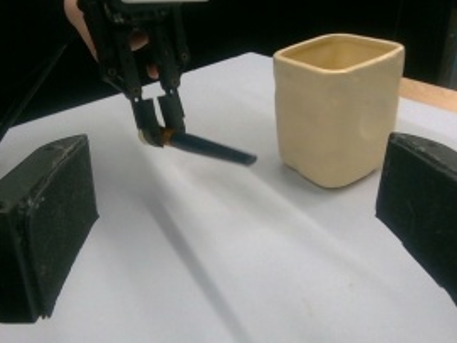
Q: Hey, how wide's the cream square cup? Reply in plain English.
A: Close to 9.9 centimeters.
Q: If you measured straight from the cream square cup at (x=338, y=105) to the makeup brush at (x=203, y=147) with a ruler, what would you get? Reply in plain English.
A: Around 10.6 centimeters.
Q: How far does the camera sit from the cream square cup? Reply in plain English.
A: Its depth is about 27.3 centimeters.
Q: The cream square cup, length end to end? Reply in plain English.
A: Estimated 13.9 centimeters.
